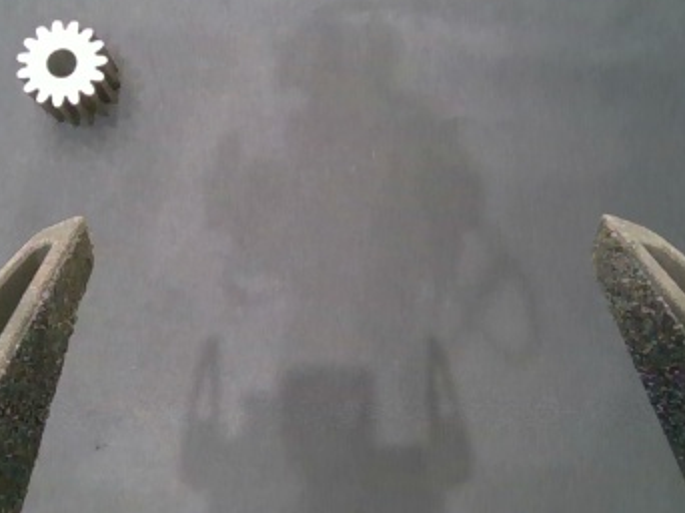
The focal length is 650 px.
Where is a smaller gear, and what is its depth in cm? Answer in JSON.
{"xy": [69, 75], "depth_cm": 31.1}
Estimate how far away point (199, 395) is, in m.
0.305
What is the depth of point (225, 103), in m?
0.324
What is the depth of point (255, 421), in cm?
30.3
